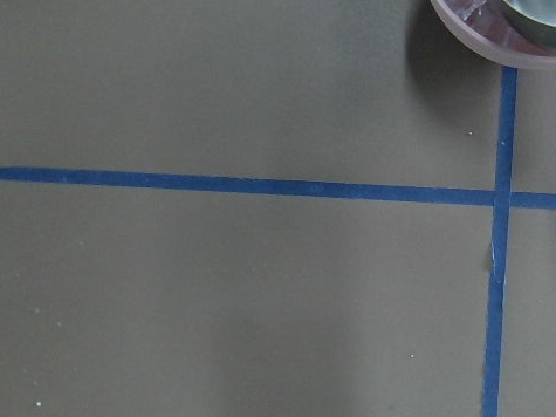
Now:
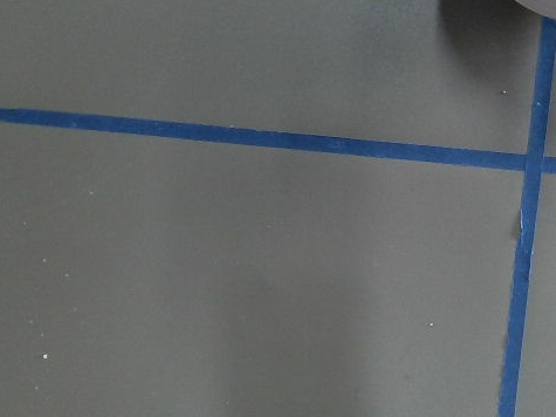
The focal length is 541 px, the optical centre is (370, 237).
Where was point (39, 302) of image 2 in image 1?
[32, 351]
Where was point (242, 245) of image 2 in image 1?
[228, 287]
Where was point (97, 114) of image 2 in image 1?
[86, 167]
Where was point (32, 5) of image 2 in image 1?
[22, 67]
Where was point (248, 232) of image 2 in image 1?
[234, 274]
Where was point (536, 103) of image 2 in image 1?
[501, 143]
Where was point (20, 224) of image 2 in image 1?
[13, 275]
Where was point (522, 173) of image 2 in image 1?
[491, 208]
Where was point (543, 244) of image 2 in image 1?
[514, 274]
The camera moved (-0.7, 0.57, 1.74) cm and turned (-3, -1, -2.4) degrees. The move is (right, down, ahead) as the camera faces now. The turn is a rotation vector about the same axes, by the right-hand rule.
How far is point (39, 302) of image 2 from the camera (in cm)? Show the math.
Same point in image 1: (32, 351)
Lens distortion: small
With the camera's turn undone = (32, 351) rotated by (3, 1, 2.4) degrees = (44, 307)
Parallax in x = 44 - 39 = 5 px, too small to triangulate
Depth by eye: about 34.8 cm
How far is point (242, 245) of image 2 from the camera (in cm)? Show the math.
Same point in image 1: (228, 287)
Lens distortion: small
With the camera's turn undone = (228, 287) rotated by (3, 1, 2.4) degrees = (237, 253)
Parallax in y = 253 - 245 = 8 px, too small to triangulate
Depth by eye: about 34.0 cm
